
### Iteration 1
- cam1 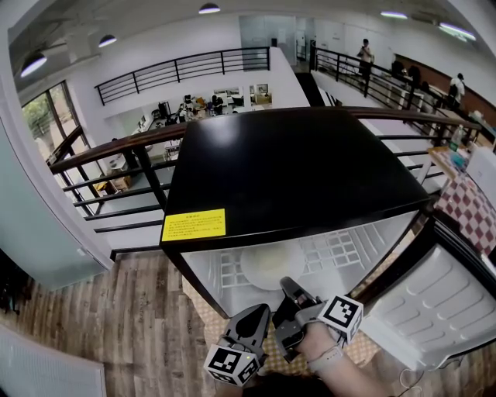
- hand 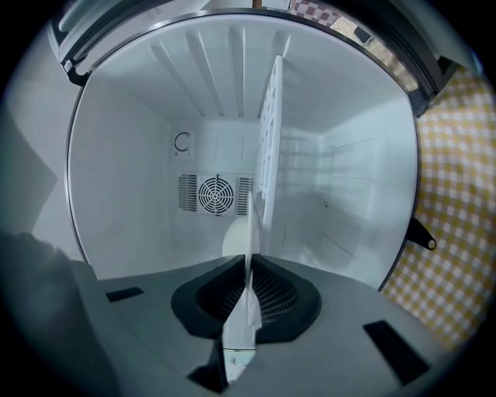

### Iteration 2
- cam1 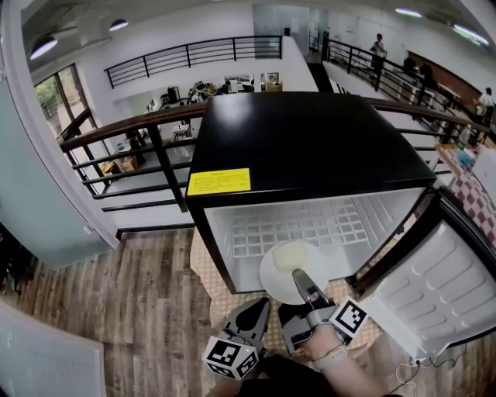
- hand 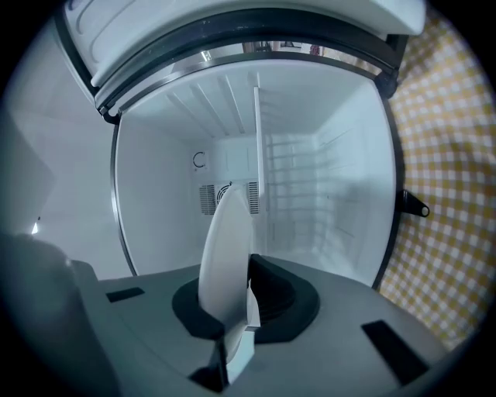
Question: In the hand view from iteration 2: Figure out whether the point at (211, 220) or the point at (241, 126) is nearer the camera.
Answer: The point at (241, 126) is nearer the lens.

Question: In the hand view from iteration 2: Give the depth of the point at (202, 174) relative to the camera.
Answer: Roughly 0.324 m from the viewpoint.

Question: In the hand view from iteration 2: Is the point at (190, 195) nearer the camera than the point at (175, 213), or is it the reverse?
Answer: It's the point at (175, 213).

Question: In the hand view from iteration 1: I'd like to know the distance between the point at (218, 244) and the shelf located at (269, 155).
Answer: That's roughly 0.253 m.

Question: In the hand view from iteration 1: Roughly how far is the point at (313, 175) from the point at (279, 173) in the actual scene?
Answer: Best guess: 0.086 m.

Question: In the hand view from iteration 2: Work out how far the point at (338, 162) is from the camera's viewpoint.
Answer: It's about 0.204 m away.

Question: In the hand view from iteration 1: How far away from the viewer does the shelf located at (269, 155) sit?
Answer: Somewhere near 0.113 m.

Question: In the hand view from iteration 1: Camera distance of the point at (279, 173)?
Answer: It's 0.257 m away.

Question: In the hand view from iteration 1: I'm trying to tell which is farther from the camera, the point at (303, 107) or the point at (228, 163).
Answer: I think the point at (228, 163).

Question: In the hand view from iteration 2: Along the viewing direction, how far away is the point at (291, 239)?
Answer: The depth is 0.314 m.

